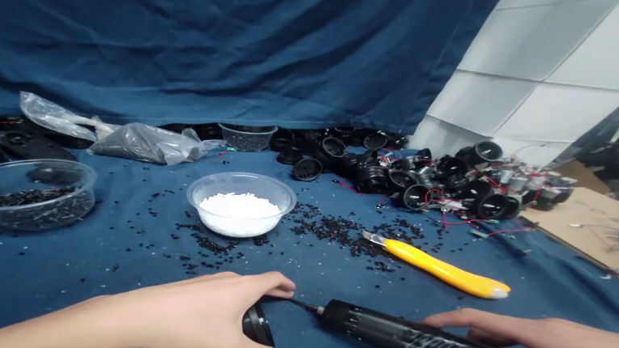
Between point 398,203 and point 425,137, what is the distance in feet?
1.273

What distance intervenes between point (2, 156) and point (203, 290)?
49.7cm

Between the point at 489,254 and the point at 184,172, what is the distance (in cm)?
51.9

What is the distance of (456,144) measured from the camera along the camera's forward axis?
70.6cm

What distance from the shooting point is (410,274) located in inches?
12.65

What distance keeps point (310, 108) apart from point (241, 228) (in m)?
0.480

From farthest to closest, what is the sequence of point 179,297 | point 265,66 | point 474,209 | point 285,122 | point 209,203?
point 285,122
point 265,66
point 474,209
point 209,203
point 179,297

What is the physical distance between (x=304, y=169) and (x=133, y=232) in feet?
1.114

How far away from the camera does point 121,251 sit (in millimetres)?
249

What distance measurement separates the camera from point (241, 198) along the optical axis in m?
0.375

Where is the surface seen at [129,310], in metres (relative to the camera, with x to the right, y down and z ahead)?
(-0.094, 0.095, 0.107)

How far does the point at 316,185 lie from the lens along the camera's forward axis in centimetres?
51.3

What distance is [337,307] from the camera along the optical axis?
0.217 m

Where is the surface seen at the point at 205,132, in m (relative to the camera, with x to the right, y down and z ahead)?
(-0.243, -0.130, 0.609)

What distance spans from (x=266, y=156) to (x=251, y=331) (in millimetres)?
500

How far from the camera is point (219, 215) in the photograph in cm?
30.8

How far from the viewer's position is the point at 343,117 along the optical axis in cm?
71.1

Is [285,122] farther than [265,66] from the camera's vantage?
Yes

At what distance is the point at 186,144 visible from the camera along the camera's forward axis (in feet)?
1.513

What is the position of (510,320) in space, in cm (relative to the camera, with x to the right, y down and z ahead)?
(12.9, 12.6, 17.1)

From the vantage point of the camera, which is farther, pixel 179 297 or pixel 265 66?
pixel 265 66

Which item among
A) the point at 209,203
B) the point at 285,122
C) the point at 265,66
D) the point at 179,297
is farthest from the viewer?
the point at 285,122

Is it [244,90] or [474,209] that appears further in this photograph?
[244,90]
